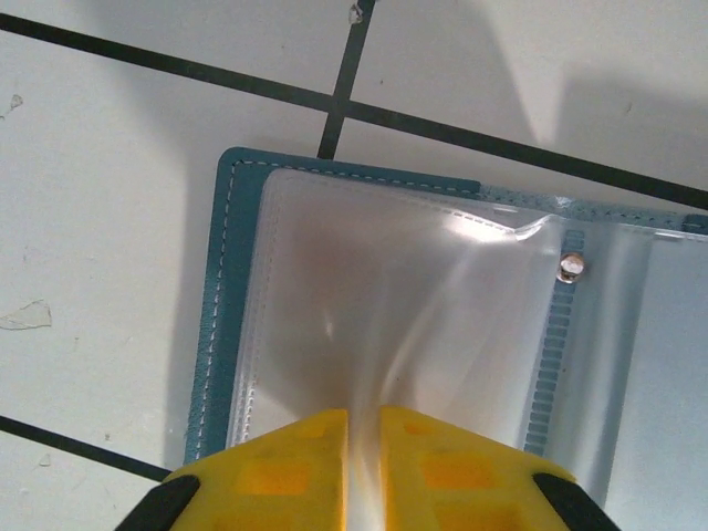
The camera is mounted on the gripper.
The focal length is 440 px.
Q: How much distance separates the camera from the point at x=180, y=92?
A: 4.1 in
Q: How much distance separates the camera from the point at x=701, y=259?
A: 3.5 in
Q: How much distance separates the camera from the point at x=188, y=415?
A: 4.2 in
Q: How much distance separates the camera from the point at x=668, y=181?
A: 3.8 in
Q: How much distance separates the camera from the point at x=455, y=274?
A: 3.6 in
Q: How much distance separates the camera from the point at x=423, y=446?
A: 2.8 in
